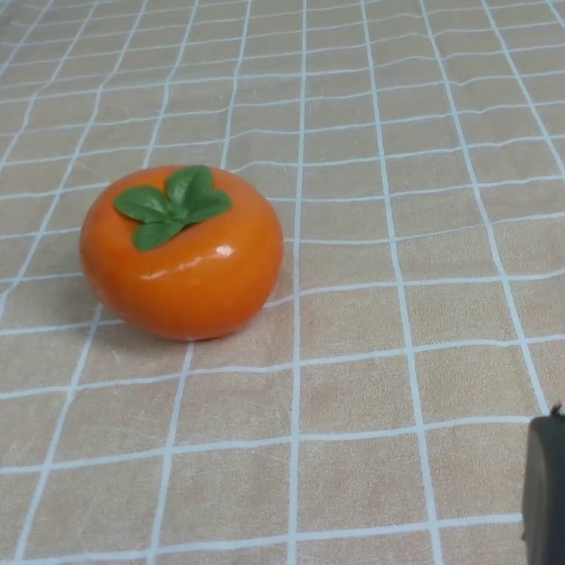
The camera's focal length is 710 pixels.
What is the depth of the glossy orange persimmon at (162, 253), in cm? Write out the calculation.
Real size ~ 8.4 cm
Edges: (80, 253), (282, 253)
Size in the image = 282 - 80 = 202 px
Distance from the camera = focal length * real size / size in the image = 710 * 8.4 / 202 = 29.5 cm
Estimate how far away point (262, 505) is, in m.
0.255
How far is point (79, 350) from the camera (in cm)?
32.4
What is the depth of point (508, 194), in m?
0.374
